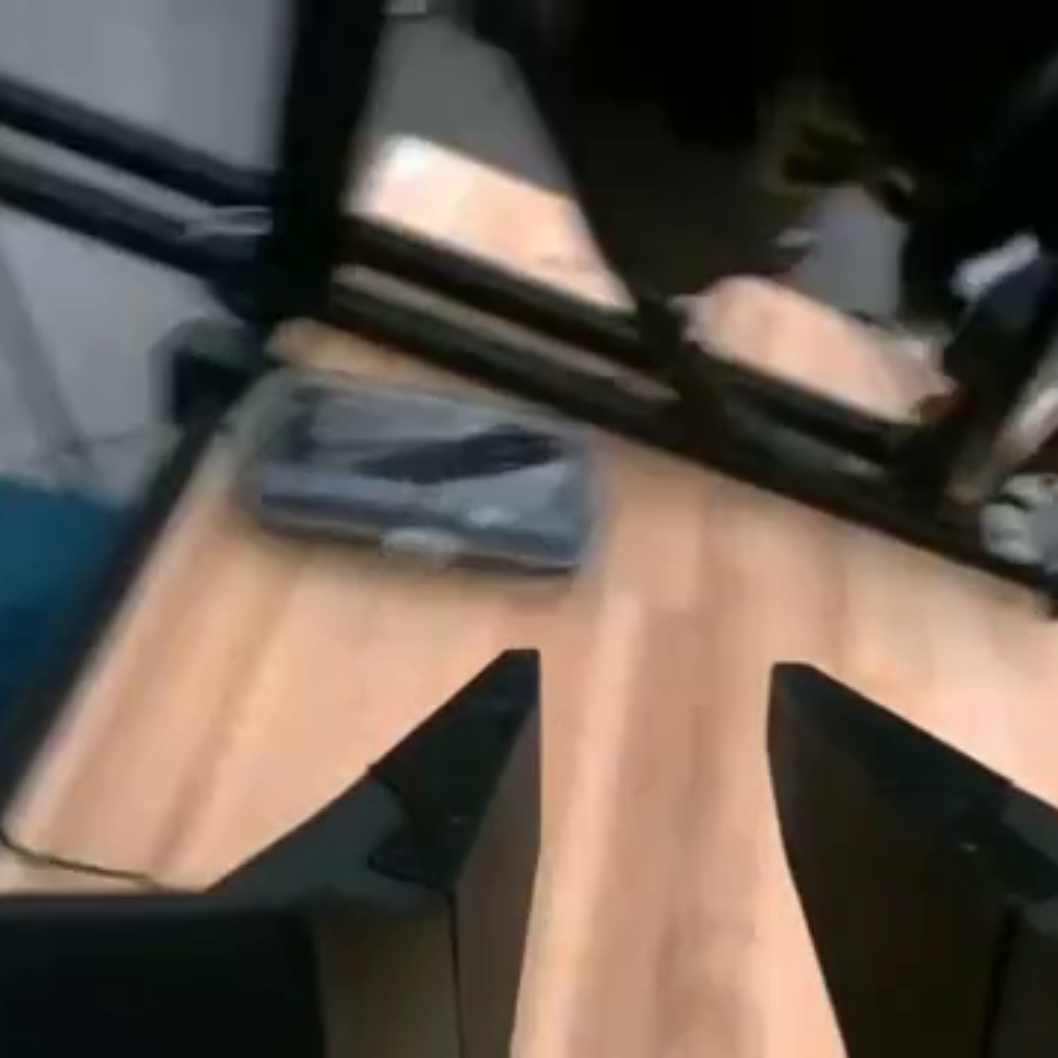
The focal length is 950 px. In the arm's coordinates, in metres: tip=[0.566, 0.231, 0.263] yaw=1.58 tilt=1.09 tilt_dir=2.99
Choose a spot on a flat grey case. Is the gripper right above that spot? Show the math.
Flat grey case: pixel (421, 468)
Spot straight below the gripper: below the image
Gap right in the image ≈ -0.014 m
Gap up in the image ≈ 0.232 m
Image right, in the arm's axes = (cos(yaw), sin(yaw)) = (cos(1.58), sin(1.58)) = (-0.009, 1.000)
Image up, in the arm's axes = (-sin(yaw), cos(yaw)) = (-1.000, -0.009)
Move = gap right × image right + gap up × image up = -0.014 × (-0.009, 1.000) + 0.232 × (-1.000, -0.009) = (-0.232, -0.016) m
New position = tip + move = (0.566, 0.231) + (-0.232, -0.016) = (0.334, 0.215) m
Length of the move = √((-0.232)² + (-0.016)²) = 0.233 m
Lined up (within 0.02 m)? 0.233 ≥ 0.02, so no
